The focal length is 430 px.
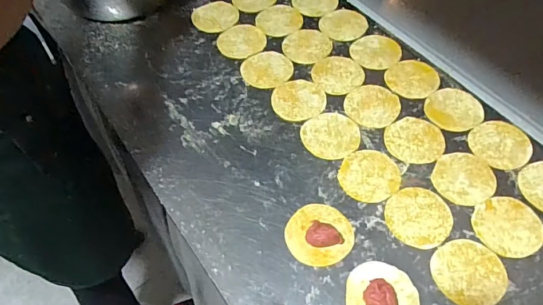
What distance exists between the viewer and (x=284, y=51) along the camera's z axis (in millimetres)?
737

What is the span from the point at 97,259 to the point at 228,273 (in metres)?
0.382

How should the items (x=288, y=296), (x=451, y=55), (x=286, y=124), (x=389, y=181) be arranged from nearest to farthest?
(x=288, y=296), (x=389, y=181), (x=286, y=124), (x=451, y=55)

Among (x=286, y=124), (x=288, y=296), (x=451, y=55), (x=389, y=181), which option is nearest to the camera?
(x=288, y=296)

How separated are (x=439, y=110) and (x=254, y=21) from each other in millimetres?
355

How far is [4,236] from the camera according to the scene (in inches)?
26.98

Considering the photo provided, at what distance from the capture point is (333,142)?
2.043ft

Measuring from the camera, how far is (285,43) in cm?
74.7

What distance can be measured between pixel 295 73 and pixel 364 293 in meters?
0.367

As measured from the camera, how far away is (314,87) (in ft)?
2.245

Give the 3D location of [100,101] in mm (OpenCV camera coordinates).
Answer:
(-268, -79, 678)

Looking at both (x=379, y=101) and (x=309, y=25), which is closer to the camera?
(x=379, y=101)

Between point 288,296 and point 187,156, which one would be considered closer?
point 288,296

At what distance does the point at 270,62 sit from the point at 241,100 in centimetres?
9.2

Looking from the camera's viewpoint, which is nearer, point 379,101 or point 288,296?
point 288,296

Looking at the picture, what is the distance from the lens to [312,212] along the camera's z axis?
0.560 meters

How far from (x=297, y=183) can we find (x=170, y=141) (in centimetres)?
19.7

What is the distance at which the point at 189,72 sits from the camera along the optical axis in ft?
2.342

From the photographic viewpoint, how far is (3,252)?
712 millimetres

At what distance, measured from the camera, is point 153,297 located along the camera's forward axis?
1.363 metres

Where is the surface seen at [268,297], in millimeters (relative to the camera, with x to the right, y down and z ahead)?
(-4, 169, 498)

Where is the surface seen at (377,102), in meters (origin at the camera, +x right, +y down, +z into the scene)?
(0.163, -0.077, 0.664)

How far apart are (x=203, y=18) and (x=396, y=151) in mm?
420
